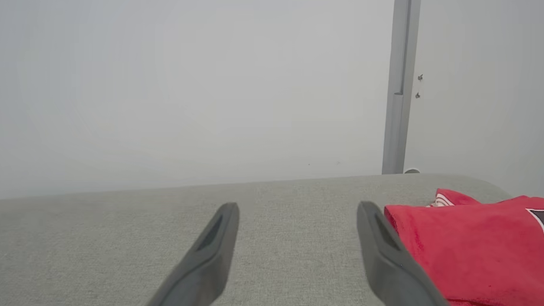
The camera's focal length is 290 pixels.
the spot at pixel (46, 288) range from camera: 32.3 centimeters
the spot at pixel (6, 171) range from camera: 69.1 centimeters
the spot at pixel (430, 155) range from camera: 68.3 centimeters
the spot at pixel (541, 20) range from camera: 58.1 centimeters
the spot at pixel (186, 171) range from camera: 69.6 centimeters
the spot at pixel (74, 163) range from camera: 68.6 centimeters
